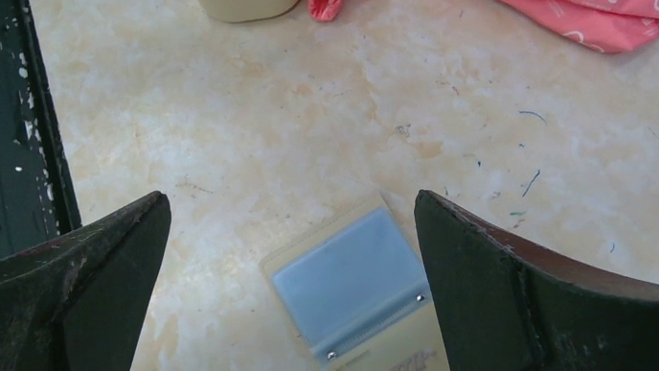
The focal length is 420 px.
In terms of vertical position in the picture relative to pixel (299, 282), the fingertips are further up.
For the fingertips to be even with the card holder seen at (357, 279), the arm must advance 3.3 centimeters.
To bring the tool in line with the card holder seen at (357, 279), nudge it right.
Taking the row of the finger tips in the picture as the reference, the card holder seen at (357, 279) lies below it.
